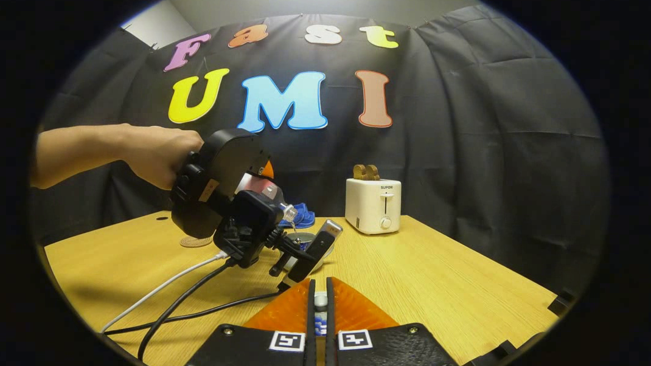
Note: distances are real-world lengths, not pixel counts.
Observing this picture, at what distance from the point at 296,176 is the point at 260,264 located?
1.471 feet

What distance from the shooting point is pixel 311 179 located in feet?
2.414

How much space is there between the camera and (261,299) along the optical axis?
0.214m

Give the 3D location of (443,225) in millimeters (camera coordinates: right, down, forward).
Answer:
(484, 186, 674)

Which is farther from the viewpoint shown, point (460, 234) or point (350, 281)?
point (460, 234)

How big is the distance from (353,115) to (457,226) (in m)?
0.648

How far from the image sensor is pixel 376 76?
29.00 inches

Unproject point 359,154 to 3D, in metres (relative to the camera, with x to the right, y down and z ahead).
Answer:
(0.135, -0.129, 0.749)

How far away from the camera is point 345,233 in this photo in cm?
55.4

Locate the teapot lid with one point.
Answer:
[320, 301]

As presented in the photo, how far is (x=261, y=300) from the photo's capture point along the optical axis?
0.213m

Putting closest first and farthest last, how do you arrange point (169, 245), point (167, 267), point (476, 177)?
point (167, 267), point (169, 245), point (476, 177)

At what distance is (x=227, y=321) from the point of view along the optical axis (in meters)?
0.154

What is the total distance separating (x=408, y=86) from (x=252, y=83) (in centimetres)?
69.8

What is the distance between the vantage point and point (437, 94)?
0.696 metres

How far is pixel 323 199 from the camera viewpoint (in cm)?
74.7

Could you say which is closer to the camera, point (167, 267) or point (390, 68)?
point (167, 267)

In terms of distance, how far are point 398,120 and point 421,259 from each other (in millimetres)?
656
